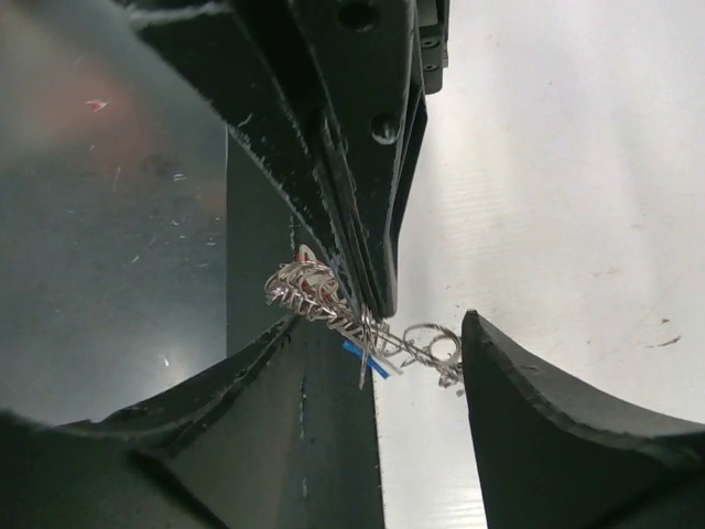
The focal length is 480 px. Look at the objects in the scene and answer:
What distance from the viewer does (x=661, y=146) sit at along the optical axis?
0.38 metres

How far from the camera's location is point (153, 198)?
481mm

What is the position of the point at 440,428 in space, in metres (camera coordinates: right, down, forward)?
(0.069, 0.129, 0.368)

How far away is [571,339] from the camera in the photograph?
361 mm

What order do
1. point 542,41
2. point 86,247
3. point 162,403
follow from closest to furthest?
1. point 162,403
2. point 542,41
3. point 86,247

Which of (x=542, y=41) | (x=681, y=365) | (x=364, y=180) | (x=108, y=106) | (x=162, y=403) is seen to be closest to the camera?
(x=162, y=403)

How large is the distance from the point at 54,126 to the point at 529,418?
0.60 meters

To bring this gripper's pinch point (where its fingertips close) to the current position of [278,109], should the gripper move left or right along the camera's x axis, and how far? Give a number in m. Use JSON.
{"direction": "left", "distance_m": 0.027}

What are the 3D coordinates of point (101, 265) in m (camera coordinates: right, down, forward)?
(-0.241, 0.001, 0.476)

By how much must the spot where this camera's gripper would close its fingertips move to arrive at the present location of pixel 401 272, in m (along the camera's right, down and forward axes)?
(0.033, -0.012, 0.257)

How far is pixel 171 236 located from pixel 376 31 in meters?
0.41

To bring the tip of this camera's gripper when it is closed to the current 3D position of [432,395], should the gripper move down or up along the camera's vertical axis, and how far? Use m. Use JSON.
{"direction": "down", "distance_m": 0.085}

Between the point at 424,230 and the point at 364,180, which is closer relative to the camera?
the point at 364,180

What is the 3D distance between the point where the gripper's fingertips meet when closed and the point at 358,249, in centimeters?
2.5

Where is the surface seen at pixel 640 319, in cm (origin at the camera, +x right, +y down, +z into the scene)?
(22.5, 4.3, 35.3)

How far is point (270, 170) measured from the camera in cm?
13.2

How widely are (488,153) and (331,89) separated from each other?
334 millimetres

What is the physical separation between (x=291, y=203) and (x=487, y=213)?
294mm

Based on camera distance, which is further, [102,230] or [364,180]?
[102,230]

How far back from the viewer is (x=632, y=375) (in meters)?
0.34

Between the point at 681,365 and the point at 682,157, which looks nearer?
the point at 681,365

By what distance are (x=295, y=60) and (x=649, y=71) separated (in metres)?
0.42

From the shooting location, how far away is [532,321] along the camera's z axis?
37.1cm

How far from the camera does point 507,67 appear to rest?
16.92 inches

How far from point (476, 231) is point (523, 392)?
329mm

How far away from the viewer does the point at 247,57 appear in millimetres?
100

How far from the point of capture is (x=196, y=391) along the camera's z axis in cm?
8.8
